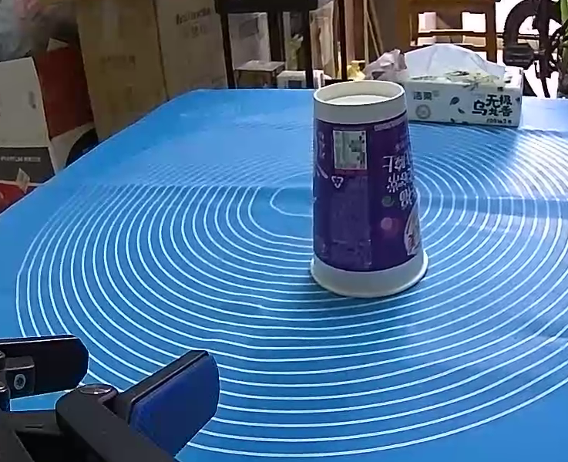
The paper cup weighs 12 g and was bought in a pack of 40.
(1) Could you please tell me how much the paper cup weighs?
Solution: 12 g
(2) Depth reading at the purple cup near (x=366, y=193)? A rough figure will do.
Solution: 34 cm.
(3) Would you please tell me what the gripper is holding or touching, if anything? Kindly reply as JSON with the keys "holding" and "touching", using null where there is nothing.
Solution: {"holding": null, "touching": null}
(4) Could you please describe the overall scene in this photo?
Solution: An upside-down paper cup with a purple printed label stands on a blue surface marked with white concentric rings. A tissue box sits behind it, with cardboard boxes and other items in the background. Part of a dark gripper is visible at the lower left.
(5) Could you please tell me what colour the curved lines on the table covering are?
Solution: White
